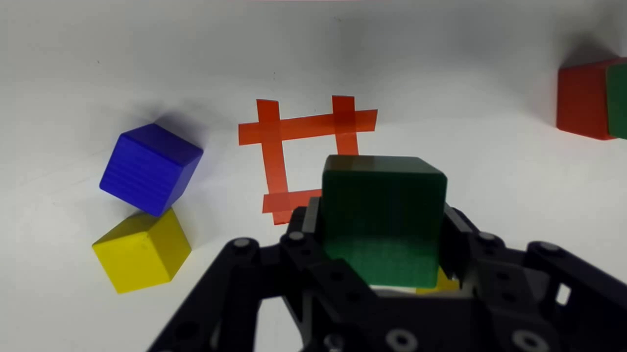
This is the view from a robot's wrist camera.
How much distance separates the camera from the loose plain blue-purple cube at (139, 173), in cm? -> Roughly 25.0 centimeters
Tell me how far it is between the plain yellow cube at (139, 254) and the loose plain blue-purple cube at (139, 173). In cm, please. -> Roughly 7.0 centimeters
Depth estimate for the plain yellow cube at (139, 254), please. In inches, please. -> Roughly 10.7 inches
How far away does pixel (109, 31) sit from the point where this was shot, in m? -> Roughly 0.268 meters
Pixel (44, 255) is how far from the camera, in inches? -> Roughly 13.1 inches
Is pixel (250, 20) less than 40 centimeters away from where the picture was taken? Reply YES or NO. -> YES
